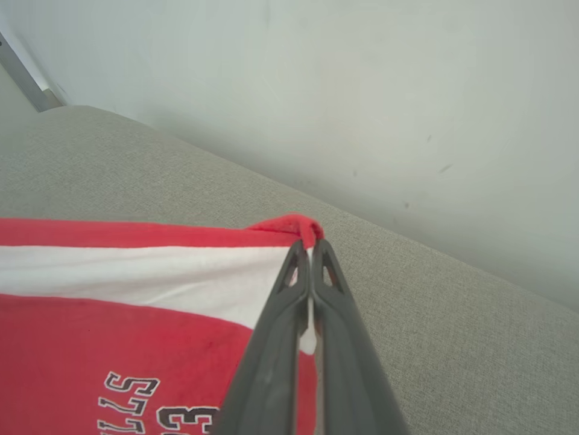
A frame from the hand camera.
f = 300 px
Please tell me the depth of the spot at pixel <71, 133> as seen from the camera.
Roughly 429 mm.
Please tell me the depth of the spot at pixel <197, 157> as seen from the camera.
Roughly 385 mm.
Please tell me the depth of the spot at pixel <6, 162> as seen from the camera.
Roughly 396 mm.
